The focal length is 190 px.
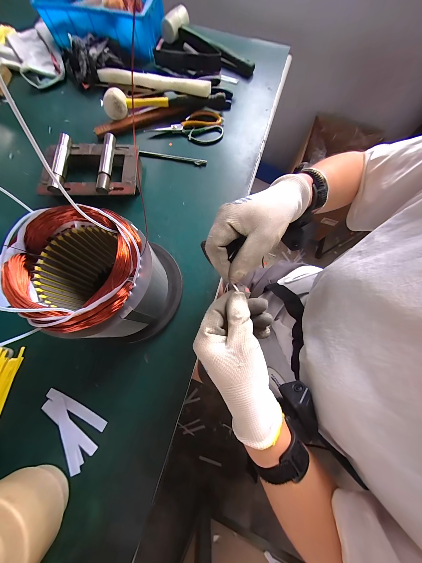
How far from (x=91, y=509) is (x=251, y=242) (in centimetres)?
43.5

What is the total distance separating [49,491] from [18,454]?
108 millimetres

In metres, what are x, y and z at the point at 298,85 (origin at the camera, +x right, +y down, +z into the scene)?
(0.364, -0.812, 0.789)

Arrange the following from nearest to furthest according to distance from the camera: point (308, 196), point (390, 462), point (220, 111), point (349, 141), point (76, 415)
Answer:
point (390, 462), point (308, 196), point (76, 415), point (220, 111), point (349, 141)

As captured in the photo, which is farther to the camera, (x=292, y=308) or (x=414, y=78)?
(x=414, y=78)

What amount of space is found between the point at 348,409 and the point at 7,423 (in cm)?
49.2

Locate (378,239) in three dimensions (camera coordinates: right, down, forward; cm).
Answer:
(19.5, -4.9, 22.2)

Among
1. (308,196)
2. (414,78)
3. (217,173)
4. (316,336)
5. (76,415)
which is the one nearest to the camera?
(308,196)

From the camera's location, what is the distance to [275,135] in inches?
42.18

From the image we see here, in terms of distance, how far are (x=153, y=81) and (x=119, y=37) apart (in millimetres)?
173

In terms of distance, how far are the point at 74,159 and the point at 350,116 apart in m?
1.148

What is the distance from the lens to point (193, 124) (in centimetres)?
47.9

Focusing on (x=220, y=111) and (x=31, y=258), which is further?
(x=220, y=111)

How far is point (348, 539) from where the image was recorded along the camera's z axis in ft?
0.597

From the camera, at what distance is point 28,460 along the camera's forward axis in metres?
0.298

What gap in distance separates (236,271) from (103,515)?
15.88 inches

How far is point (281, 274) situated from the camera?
1.791 feet

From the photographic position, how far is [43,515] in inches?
8.90

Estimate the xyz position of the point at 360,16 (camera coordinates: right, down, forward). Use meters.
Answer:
(0.428, -0.759, 0.546)

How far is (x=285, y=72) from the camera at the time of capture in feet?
1.822

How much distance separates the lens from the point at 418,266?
175 mm

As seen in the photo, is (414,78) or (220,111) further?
(414,78)

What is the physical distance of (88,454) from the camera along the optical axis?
293 mm
